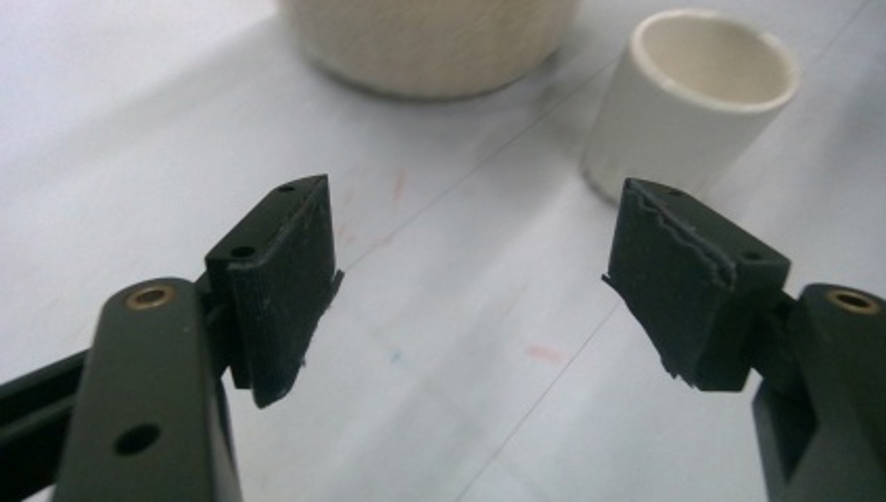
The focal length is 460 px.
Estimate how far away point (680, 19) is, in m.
0.19
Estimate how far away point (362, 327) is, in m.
0.18
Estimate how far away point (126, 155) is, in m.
0.22
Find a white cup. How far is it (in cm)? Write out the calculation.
Location: (690, 105)
Opposite edges: (610, 81), (748, 145)
Size in pixels = √((748 - 610)² + (145 - 81)²) = 152 px
Physical size ≈ 5.8 cm
Distance = focal length · physical size / size in pixels = 460 · 5.8 / 152 = 17.6 cm
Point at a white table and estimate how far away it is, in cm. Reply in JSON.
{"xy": [157, 126], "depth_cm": 23.1}
